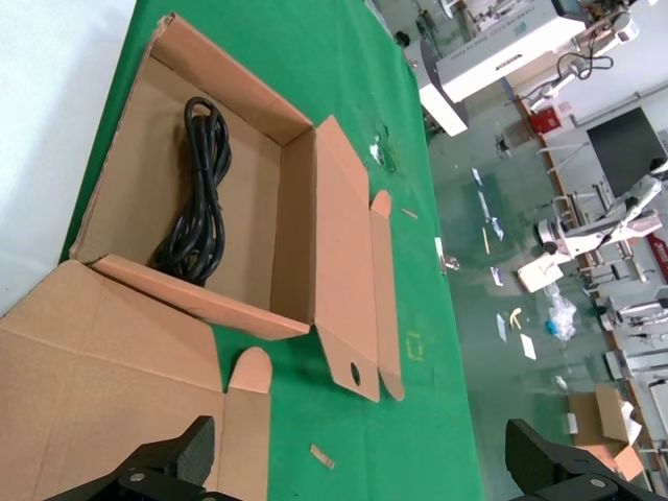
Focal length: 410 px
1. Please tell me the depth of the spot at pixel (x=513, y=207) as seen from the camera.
4.90 m
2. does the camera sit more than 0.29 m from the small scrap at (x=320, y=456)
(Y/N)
Y
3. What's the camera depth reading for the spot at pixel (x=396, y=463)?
0.47 m
